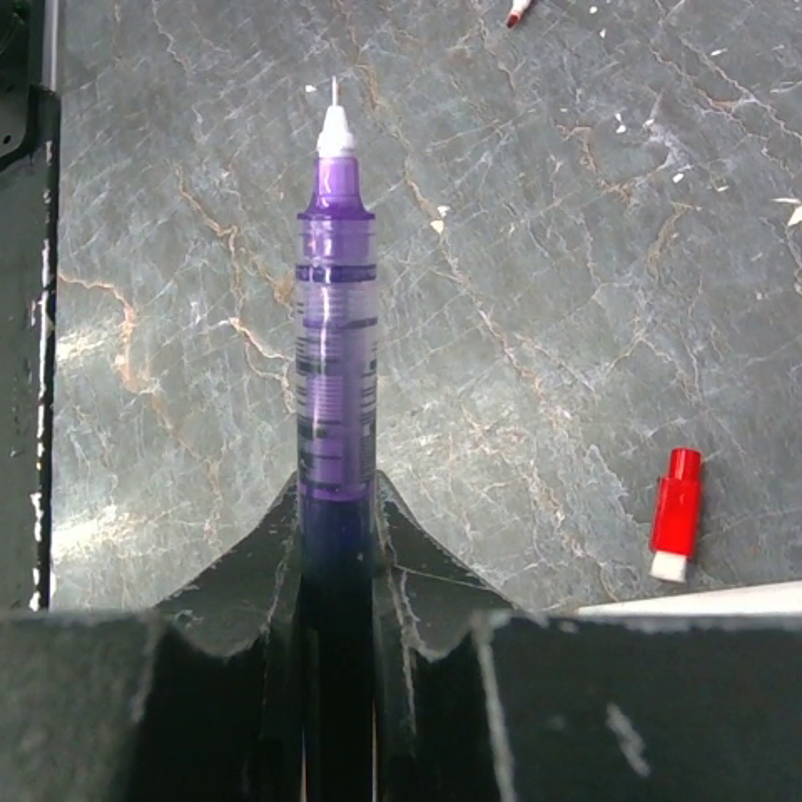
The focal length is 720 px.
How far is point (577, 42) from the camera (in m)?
0.296
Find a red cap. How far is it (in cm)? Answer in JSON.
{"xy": [677, 512], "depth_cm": 22.0}
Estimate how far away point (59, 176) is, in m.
0.418
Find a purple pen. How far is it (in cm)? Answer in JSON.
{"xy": [335, 335], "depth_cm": 9.5}
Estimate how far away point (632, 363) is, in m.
0.251
